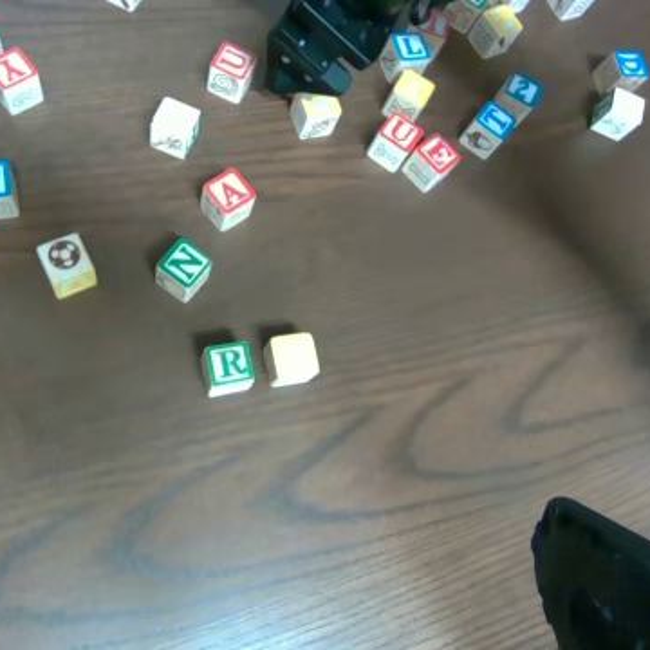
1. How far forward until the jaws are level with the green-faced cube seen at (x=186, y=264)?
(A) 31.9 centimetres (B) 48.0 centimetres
A
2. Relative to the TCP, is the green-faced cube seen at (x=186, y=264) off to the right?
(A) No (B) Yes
A
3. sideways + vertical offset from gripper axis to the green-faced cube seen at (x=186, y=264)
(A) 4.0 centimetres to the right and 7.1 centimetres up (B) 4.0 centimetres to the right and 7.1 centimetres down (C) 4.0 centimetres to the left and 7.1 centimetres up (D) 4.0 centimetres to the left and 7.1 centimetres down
D
